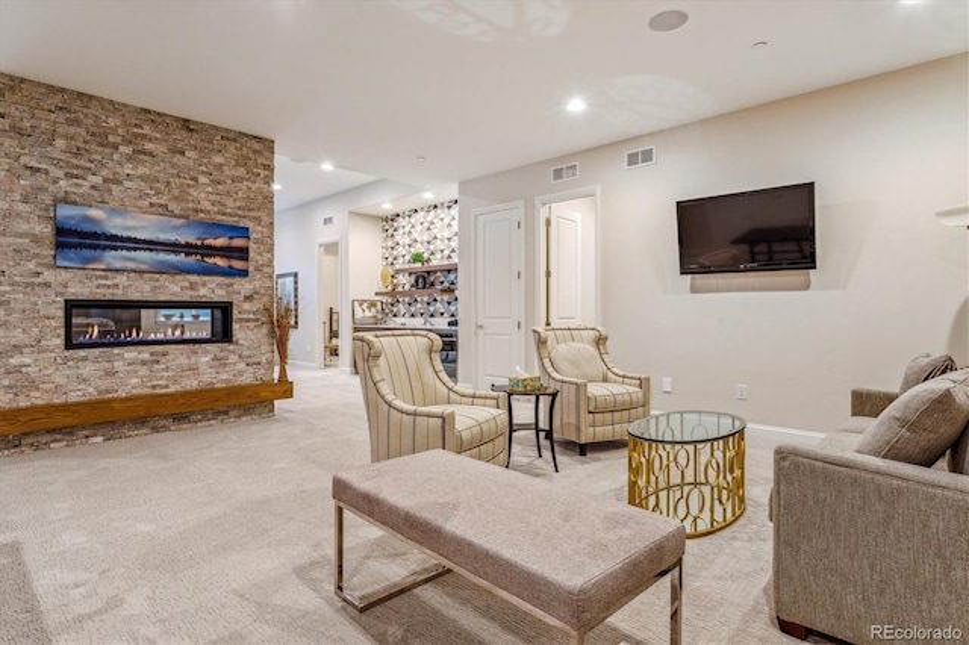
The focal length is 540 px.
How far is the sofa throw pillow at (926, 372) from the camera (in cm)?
253.5
